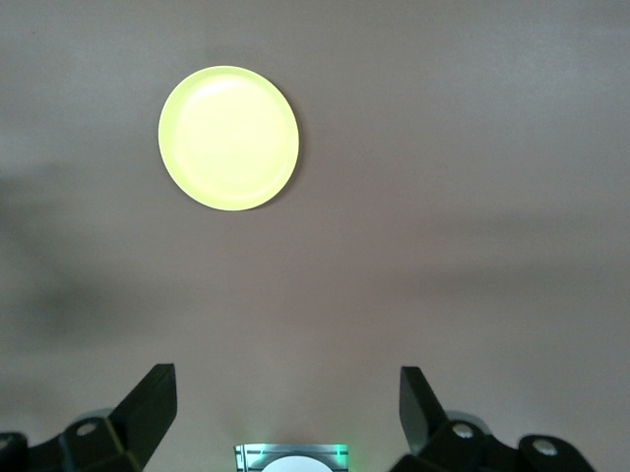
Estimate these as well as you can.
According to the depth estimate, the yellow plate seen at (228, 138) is 51.2 cm from the camera.
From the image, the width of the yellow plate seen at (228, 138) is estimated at 18.4 cm.
